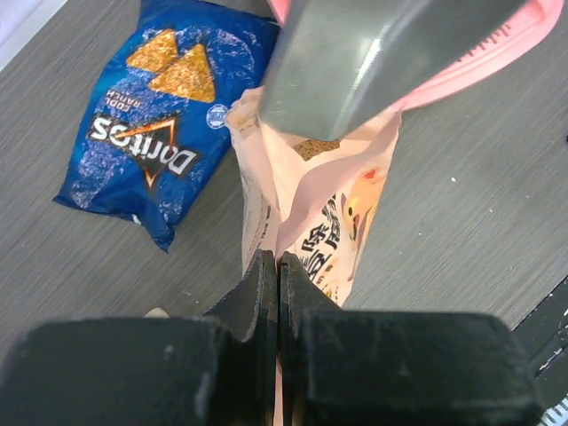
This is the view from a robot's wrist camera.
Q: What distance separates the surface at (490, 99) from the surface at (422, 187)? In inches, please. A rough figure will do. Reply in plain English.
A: My estimate is 6 inches.
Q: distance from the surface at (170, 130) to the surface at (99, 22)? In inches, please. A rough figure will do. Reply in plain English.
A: The distance is about 7 inches.
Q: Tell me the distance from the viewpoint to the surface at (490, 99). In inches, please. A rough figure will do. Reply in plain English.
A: Somewhere near 17 inches.
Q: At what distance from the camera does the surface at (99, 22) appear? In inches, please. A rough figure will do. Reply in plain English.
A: Roughly 17 inches from the viewpoint.
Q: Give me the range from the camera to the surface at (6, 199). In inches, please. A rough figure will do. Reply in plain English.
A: About 17 inches.
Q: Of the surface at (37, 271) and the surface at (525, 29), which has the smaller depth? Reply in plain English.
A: The nearer one is the surface at (525, 29).
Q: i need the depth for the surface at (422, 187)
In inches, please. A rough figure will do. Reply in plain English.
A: Looks like 17 inches.
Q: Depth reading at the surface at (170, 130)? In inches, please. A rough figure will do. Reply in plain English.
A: Estimated at 16 inches.
